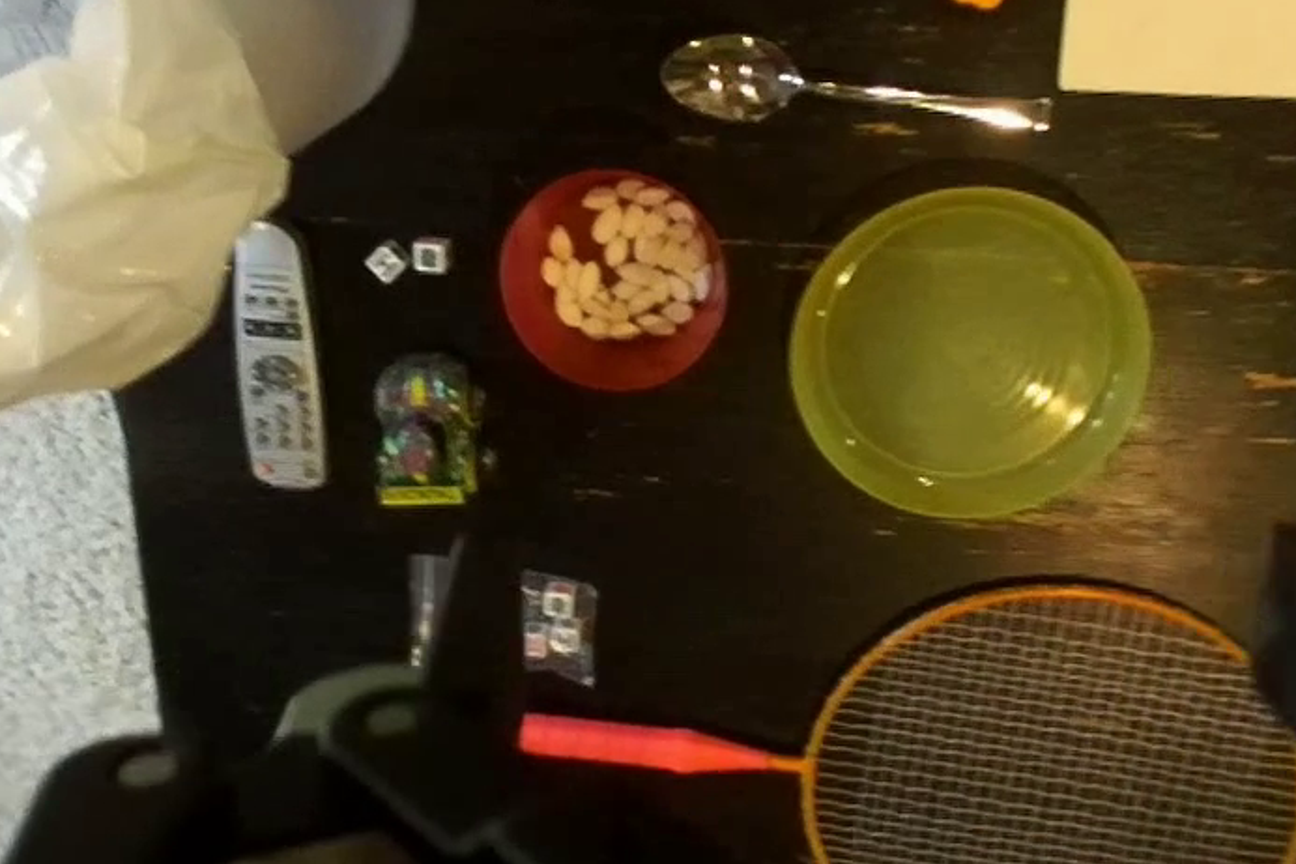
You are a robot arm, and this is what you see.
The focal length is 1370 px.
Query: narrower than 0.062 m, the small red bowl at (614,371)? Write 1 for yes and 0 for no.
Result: 0
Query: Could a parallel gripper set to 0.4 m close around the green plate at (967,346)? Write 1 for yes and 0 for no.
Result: 1
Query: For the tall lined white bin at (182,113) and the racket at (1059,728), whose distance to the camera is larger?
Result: The racket.
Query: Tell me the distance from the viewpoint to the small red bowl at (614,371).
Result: 0.782 m.
